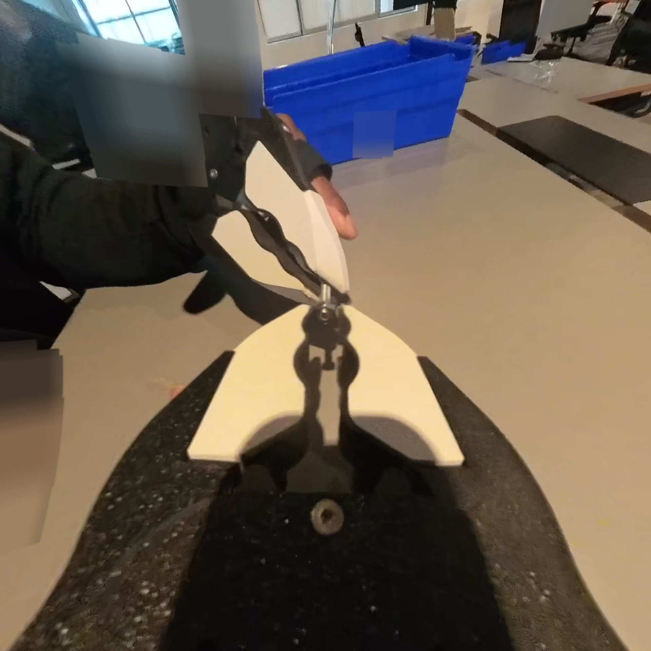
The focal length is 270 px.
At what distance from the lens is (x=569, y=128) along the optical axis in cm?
40.3

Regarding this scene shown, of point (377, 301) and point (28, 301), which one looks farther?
point (28, 301)

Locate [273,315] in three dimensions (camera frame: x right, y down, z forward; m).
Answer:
(-0.049, -0.009, 0.255)

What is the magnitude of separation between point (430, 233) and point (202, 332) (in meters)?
0.26

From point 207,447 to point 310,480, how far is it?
4.81 inches

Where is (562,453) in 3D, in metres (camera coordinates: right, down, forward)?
(0.136, 0.073, 0.156)

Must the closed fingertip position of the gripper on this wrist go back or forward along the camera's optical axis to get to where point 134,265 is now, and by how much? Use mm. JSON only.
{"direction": "forward", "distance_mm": 141}

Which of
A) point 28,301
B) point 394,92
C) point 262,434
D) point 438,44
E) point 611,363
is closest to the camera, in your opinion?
point 262,434

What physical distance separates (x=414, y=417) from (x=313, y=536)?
1.46 inches

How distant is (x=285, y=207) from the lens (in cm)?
14.7

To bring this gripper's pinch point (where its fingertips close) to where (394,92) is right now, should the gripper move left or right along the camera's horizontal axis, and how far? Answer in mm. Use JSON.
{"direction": "right", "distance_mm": 95}

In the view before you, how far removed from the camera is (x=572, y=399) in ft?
0.57

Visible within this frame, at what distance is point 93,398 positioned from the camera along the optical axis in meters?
0.23

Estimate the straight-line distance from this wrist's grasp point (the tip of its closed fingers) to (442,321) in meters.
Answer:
0.13

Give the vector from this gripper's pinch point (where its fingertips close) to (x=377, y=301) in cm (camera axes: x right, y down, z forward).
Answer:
(4.7, -1.1, 10.4)

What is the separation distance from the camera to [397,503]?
5.0cm

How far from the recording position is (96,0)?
3.54 m

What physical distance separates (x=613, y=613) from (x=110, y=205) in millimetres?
432

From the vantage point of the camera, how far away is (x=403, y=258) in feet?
0.91

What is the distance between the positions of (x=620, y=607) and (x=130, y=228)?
41.0 centimetres

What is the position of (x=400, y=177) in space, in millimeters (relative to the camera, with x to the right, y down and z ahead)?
(105, -209, 385)

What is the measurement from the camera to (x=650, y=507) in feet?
0.45

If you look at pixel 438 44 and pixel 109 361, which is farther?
pixel 438 44

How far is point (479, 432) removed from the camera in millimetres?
68

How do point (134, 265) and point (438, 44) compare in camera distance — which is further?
point (438, 44)

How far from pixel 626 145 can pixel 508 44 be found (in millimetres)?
3289

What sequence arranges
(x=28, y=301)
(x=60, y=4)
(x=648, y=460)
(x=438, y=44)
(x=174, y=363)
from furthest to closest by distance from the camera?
(x=60, y=4)
(x=438, y=44)
(x=28, y=301)
(x=174, y=363)
(x=648, y=460)
